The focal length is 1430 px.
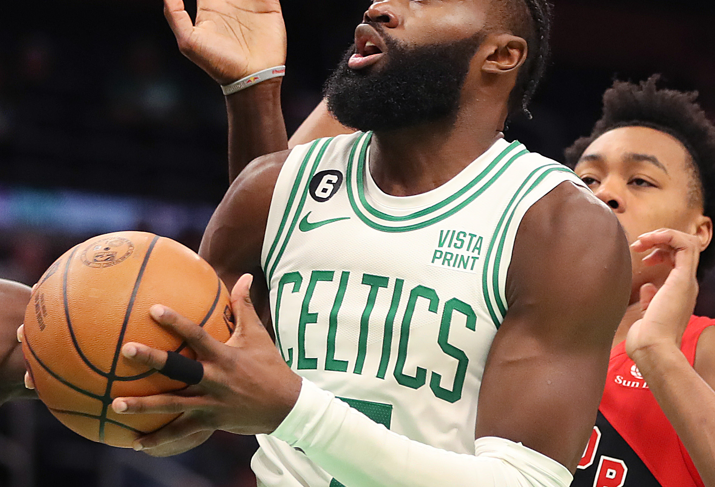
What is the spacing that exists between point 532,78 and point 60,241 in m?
9.14

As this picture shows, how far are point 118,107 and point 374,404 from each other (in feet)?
36.0

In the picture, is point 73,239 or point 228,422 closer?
point 228,422

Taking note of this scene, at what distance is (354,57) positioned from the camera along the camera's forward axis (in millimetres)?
3819

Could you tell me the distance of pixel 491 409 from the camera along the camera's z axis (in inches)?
129

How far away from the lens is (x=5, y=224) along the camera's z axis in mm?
12338

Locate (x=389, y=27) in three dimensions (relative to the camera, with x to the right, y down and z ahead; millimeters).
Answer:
(83, -566, 3777)

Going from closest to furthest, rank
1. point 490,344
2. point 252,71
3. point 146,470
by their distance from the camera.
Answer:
1. point 490,344
2. point 252,71
3. point 146,470

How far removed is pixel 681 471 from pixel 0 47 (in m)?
11.5

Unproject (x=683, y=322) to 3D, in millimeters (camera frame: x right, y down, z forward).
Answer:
(954, 231, 4221)

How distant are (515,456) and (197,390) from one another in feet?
2.59

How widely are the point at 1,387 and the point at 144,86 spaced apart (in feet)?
32.7

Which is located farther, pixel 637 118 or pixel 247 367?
pixel 637 118

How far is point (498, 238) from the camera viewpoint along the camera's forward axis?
138 inches

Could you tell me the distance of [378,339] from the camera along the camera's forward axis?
348 cm

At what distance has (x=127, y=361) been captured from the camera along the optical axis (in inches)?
113

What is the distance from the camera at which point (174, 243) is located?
3212mm

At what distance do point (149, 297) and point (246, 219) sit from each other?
919 millimetres

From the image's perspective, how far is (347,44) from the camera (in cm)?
1510

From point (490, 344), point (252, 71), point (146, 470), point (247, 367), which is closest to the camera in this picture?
point (247, 367)

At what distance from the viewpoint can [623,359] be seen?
463 centimetres

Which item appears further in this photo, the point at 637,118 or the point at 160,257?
the point at 637,118

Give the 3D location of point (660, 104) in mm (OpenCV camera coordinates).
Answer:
(1059, -487, 5065)
